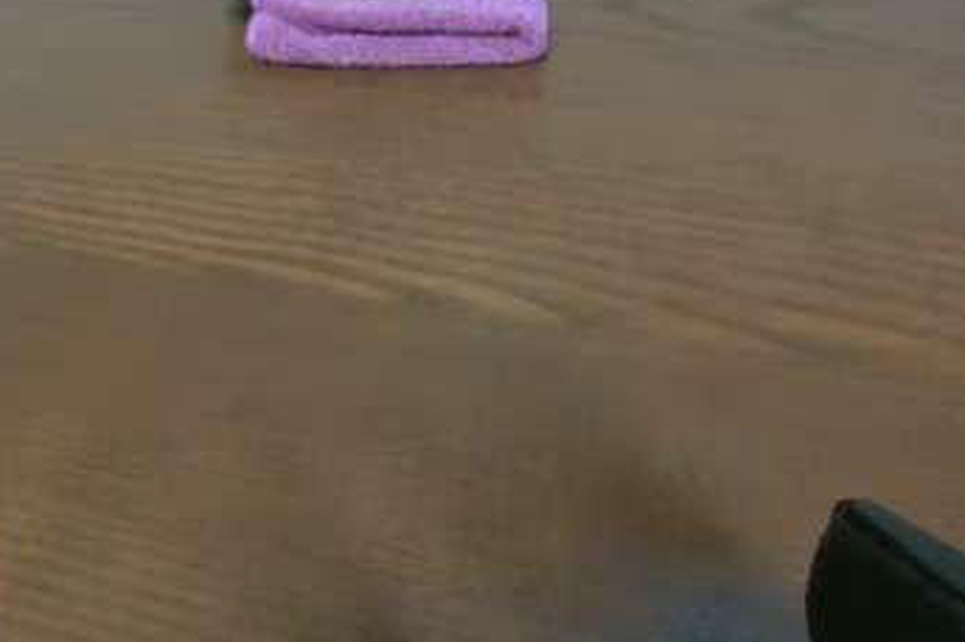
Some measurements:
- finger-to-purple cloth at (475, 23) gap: 0.388 m
